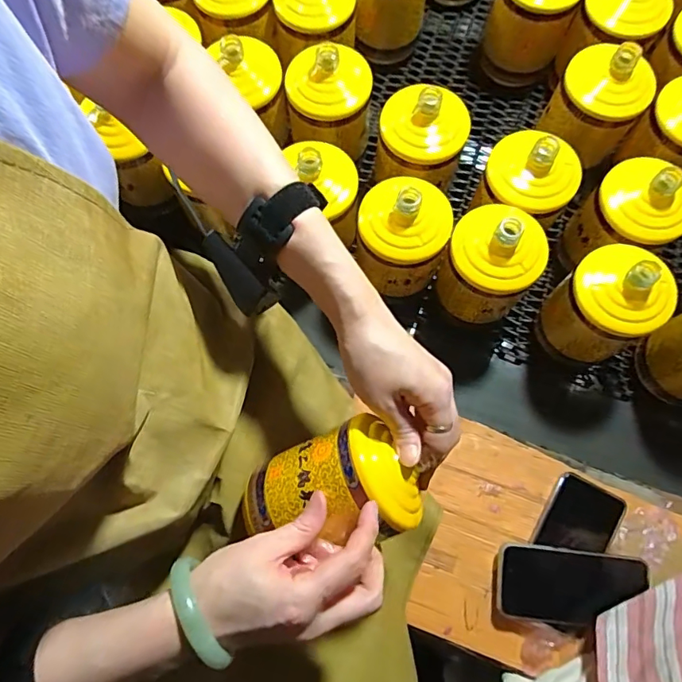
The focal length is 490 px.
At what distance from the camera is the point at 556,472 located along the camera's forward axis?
57.1cm

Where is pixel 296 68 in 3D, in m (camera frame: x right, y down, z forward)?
(-0.051, -0.307, 0.579)

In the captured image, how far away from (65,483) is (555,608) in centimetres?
51.7

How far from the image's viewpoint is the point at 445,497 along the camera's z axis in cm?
56.6

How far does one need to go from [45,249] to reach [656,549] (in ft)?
2.129

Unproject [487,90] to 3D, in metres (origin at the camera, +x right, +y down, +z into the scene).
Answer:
(0.212, -0.361, 0.741)

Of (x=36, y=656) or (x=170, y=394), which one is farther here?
(x=170, y=394)

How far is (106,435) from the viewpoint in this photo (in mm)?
227

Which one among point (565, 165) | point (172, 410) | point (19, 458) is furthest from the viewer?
point (565, 165)

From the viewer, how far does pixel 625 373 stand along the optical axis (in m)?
0.611

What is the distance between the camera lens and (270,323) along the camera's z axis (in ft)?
1.602

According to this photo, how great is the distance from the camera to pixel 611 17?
615 millimetres

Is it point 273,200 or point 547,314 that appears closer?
point 273,200

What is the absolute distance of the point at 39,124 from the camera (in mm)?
191

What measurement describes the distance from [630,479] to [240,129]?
567 millimetres

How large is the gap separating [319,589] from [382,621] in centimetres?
20.0

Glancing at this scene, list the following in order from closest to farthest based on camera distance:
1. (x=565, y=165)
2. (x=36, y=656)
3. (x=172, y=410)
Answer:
(x=36, y=656)
(x=172, y=410)
(x=565, y=165)

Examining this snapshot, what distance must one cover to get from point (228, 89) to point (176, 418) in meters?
0.238

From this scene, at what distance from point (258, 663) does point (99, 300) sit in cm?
36.0

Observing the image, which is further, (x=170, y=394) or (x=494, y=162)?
(x=494, y=162)

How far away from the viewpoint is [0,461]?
0.157m

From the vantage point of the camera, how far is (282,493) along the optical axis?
375 mm

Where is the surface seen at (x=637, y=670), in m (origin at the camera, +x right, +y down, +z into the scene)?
(0.277, 0.309, 0.439)
